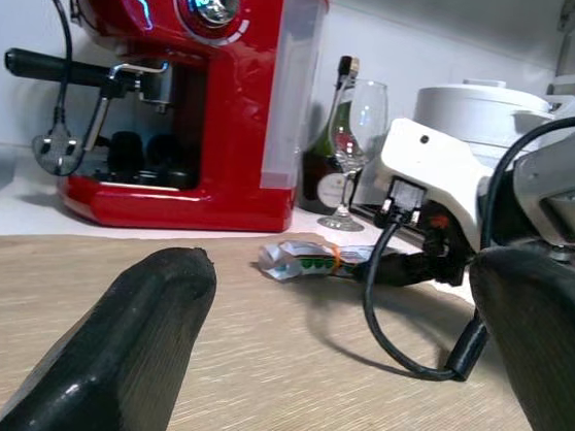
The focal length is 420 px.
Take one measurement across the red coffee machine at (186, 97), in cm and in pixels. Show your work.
Actual size ~ 26.2 cm
Opposite edges: (68, 77), (305, 118)
Apparent size = sqrt((305 - 68)**2 + (118 - 77)**2) = 241 px
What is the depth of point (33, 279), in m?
0.266
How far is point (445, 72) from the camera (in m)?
0.815
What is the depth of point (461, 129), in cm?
57.8
